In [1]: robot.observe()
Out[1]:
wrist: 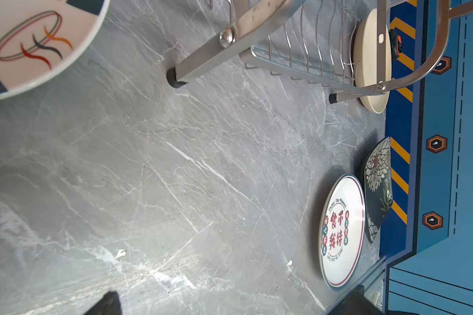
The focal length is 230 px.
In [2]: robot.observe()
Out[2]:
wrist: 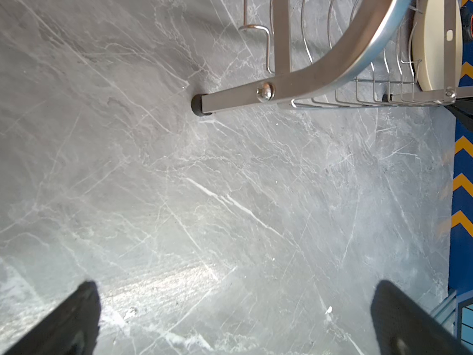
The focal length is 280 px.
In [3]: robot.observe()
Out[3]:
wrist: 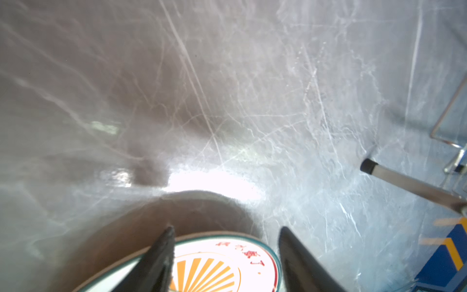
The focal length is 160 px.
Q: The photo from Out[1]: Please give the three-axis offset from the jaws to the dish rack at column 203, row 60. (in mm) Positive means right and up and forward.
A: [-19, 82, 115]
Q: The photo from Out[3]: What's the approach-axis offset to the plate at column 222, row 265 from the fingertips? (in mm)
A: 27
